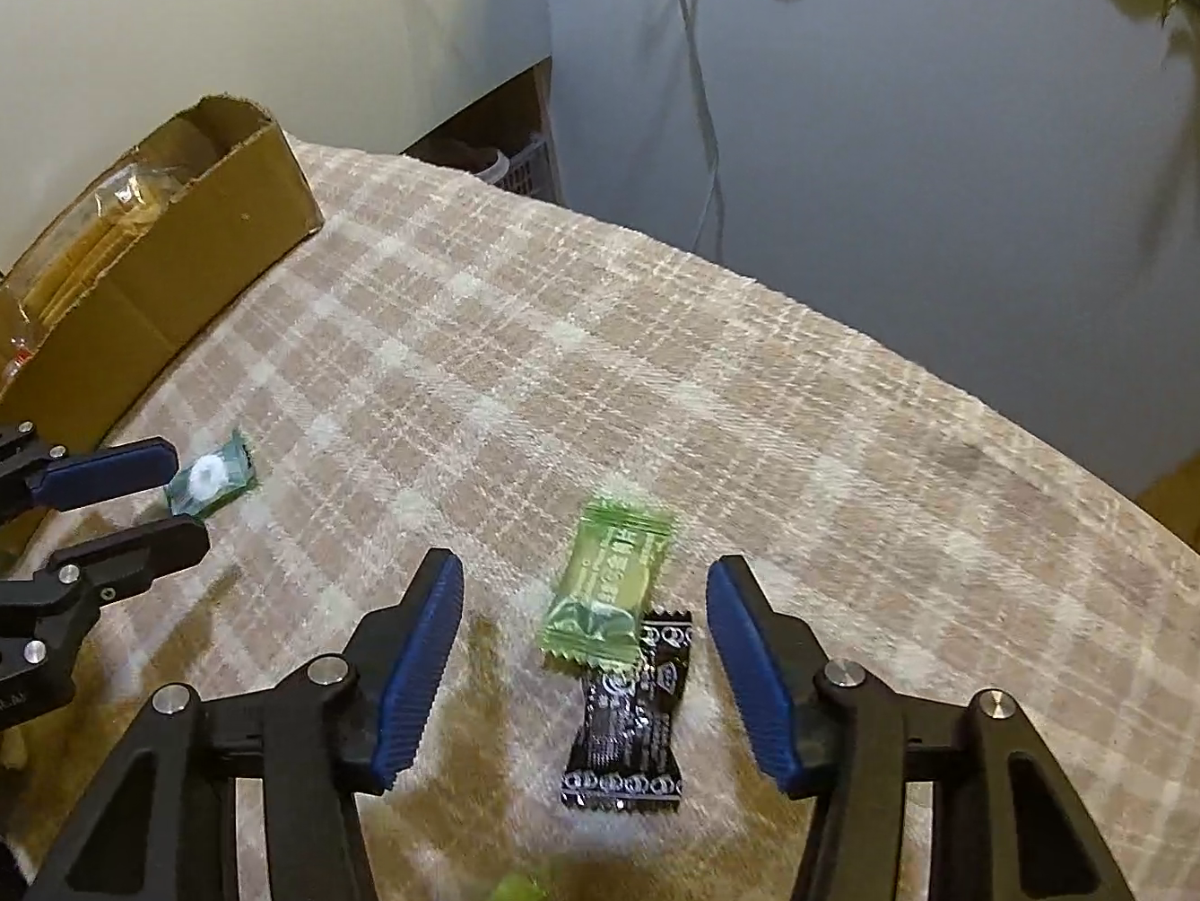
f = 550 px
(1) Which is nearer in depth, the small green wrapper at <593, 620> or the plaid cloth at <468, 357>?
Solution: The small green wrapper.
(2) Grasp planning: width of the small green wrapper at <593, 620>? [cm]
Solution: 2 cm.
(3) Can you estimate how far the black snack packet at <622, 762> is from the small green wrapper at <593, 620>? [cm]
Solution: 4 cm.
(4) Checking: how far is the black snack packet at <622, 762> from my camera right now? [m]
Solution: 0.11 m.
